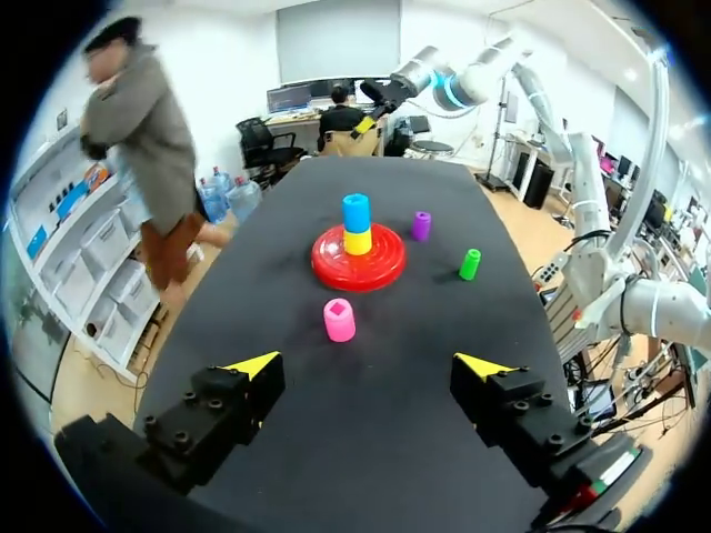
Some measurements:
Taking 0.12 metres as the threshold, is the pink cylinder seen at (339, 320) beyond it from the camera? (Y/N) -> Y
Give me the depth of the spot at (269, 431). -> ~0.221 metres
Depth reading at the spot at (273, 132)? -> ~2.611 metres
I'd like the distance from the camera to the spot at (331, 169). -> ~0.790 metres
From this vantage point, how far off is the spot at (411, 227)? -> ~0.515 metres
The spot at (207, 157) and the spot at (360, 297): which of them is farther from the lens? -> the spot at (207, 157)
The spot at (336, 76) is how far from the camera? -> ~2.339 metres
